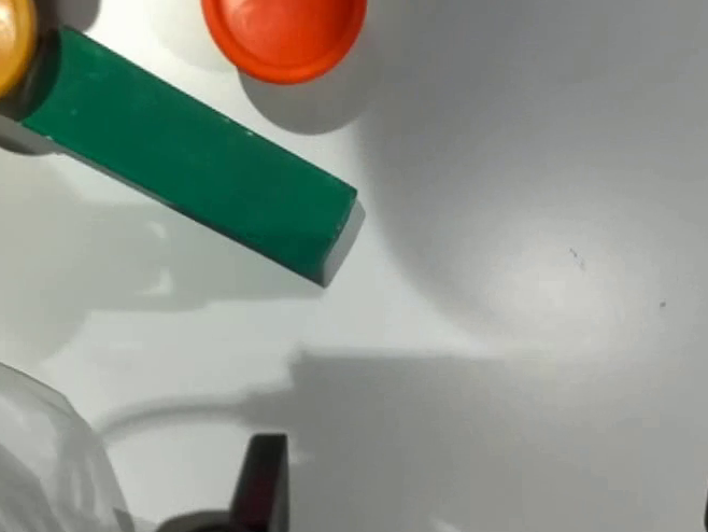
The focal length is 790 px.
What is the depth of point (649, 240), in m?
0.33
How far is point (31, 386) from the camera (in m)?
0.30
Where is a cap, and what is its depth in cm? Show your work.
Pixel: (280, 7)
Edge pixels: (207, 23), (363, 23)
Size in the image = 363 - 207 = 156 px
True size ~ 4.8 cm
Distance = focal length * true size / size in the image = 790 * 4.8 / 156 = 24.3 cm
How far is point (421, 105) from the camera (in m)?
0.30
